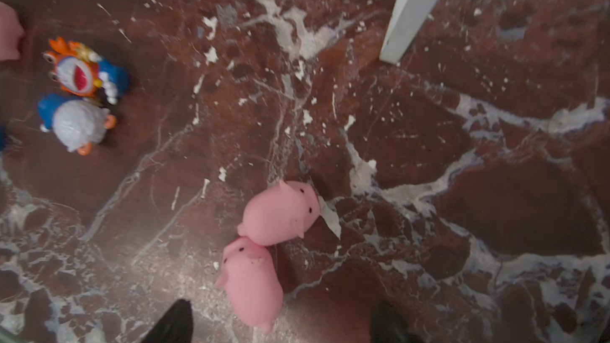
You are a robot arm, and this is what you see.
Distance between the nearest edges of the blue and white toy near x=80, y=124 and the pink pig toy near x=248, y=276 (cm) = 11
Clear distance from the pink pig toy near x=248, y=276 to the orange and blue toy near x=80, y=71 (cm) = 12
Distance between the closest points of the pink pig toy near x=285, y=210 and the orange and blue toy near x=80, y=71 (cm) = 12
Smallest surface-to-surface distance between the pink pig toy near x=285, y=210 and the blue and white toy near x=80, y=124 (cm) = 11
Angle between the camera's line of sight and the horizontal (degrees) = 85
